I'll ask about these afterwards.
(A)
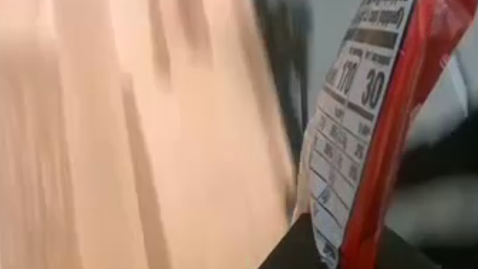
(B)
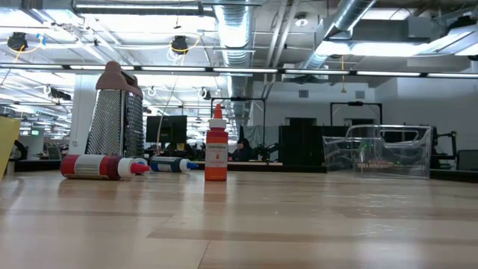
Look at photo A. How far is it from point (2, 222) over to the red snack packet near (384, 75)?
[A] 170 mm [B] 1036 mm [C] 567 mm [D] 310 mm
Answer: D
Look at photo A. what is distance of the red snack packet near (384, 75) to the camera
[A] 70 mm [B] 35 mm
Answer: A
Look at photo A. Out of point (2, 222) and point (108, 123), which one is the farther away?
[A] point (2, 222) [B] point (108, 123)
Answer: B
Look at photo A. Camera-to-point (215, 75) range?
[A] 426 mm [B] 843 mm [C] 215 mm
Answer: A
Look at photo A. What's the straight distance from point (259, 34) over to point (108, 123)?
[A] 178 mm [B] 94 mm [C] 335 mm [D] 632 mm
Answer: A
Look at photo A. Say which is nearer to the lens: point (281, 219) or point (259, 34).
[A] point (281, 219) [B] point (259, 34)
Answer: A
